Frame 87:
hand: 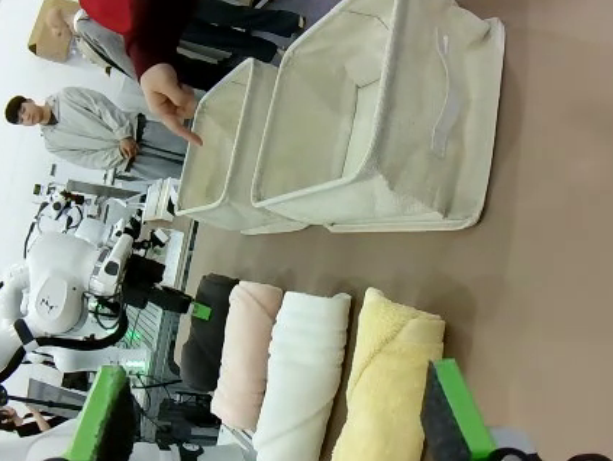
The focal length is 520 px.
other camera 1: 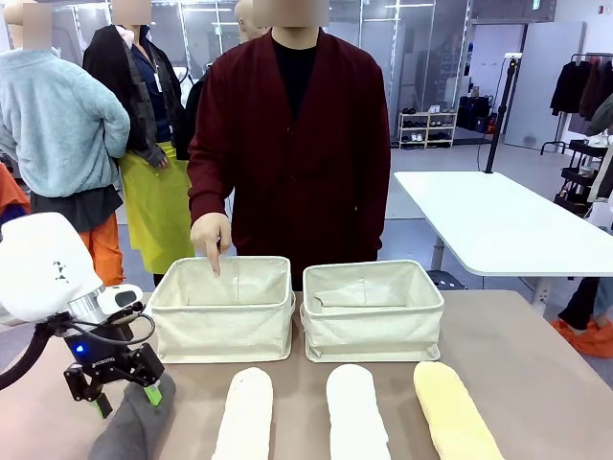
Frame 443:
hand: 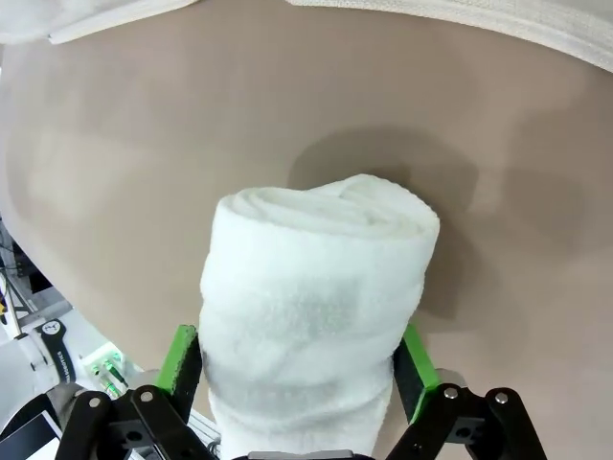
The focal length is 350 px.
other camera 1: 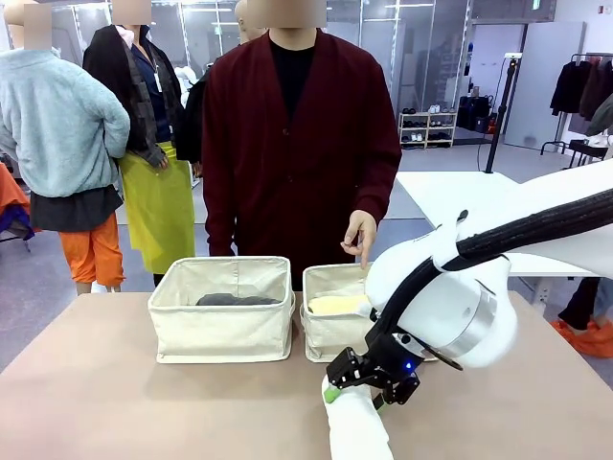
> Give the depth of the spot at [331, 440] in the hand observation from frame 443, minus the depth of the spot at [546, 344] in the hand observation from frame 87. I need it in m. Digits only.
-0.257
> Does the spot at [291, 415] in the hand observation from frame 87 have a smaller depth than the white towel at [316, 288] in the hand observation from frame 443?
no
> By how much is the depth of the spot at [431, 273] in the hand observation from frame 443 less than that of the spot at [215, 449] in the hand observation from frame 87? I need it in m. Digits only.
0.900
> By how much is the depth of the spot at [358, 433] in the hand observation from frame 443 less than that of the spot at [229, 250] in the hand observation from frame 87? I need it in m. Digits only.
0.912
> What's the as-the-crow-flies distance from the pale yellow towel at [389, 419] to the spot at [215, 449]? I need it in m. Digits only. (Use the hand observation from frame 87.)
0.744
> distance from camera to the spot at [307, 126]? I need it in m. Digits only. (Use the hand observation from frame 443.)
0.157
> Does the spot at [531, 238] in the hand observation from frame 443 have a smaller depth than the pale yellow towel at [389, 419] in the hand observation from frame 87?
yes
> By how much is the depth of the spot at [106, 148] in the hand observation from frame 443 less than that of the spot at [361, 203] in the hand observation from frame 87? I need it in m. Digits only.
0.243
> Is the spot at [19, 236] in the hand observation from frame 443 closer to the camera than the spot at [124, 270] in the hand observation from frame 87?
yes
